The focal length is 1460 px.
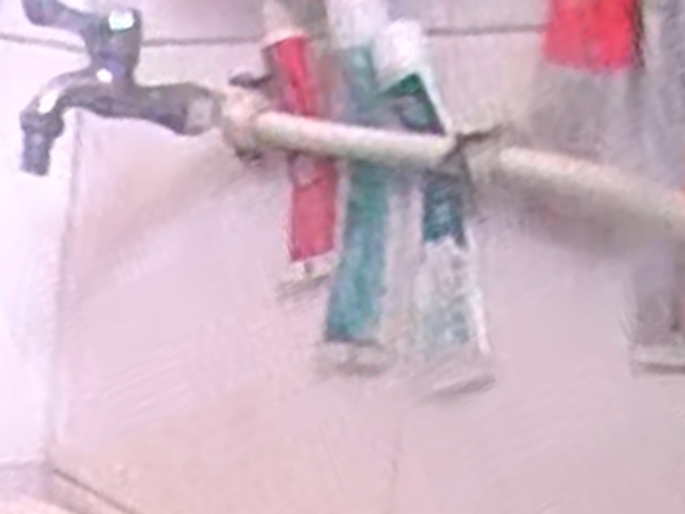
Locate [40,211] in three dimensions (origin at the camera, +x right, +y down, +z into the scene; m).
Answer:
(-0.207, -0.032, 0.991)

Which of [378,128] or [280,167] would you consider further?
[280,167]

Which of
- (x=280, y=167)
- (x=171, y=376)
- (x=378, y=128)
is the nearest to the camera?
(x=378, y=128)

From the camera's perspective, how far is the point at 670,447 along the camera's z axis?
0.558 m

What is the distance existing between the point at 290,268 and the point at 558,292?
204mm

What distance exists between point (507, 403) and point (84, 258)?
1.361 ft

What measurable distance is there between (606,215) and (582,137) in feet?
0.109

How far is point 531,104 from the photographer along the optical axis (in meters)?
0.615

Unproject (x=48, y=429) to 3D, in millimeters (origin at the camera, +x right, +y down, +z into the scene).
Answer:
(-199, 117, 972)

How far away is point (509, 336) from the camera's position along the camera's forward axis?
2.066 ft

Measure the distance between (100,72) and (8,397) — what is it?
1.069ft

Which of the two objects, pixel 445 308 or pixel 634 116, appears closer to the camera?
pixel 634 116

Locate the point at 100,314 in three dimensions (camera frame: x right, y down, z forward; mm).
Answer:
(-158, 37, 942)

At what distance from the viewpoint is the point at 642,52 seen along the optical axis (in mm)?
560

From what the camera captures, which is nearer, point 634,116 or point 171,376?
point 634,116

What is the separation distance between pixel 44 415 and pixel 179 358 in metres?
0.156

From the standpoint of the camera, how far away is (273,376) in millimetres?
784

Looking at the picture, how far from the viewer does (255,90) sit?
0.787 metres

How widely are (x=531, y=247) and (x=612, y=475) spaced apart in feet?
0.329

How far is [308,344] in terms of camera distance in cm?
75.4

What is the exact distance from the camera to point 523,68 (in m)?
0.618

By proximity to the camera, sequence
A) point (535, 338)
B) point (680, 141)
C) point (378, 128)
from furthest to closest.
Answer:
point (378, 128), point (535, 338), point (680, 141)

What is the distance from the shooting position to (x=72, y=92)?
757mm
